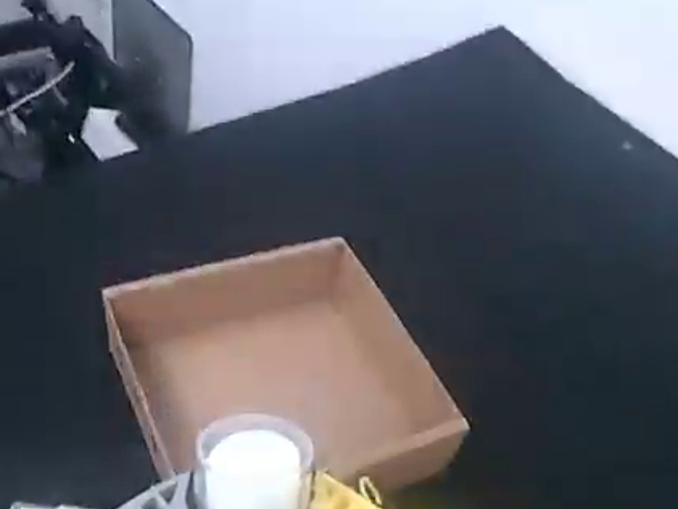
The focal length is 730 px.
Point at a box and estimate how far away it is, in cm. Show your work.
Location: (274, 363)
Endpoints: (136, 414), (419, 351)
Size in pixels = √((419 − 136)² + (414 − 351)²) = 290 px
Actual size ≈ 16.9 cm
Depth = focal length × actual size ÷ size in pixels = 730 × 16.9 ÷ 290 = 42.5 cm
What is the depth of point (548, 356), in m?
0.488
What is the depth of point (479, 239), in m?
0.546
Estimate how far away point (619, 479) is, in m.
0.438
